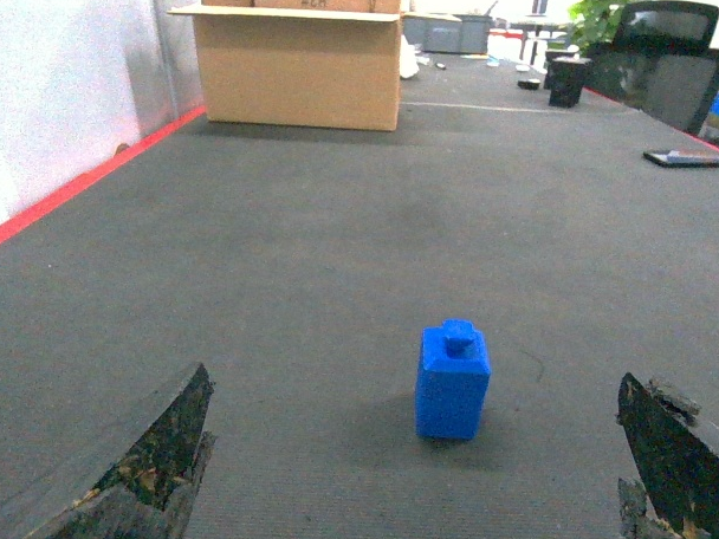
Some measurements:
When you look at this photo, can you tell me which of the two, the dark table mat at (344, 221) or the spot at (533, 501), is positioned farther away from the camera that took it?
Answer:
The dark table mat at (344, 221)
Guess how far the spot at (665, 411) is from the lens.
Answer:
Roughly 0.082 m
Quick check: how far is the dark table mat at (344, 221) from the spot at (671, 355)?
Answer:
Roughly 0.434 m
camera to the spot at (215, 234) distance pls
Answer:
Roughly 0.648 m
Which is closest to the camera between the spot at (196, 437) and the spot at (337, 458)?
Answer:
The spot at (196, 437)
